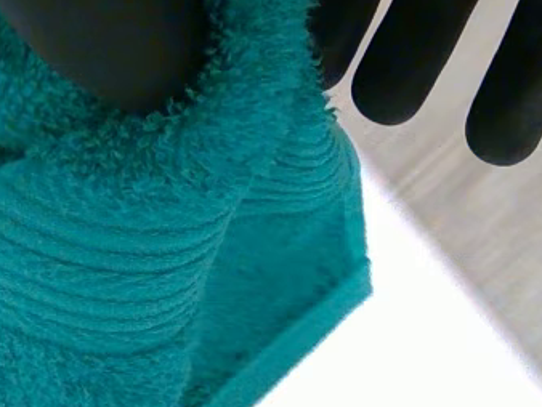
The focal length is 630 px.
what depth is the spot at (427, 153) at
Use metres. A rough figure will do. around 0.62 metres
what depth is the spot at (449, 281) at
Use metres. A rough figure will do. around 0.58 metres
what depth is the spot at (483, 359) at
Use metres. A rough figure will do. around 0.50 metres
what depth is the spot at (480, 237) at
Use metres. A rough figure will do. around 0.59 metres
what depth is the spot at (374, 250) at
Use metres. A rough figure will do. around 0.51 metres
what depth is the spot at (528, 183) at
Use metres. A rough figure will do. around 0.56 metres
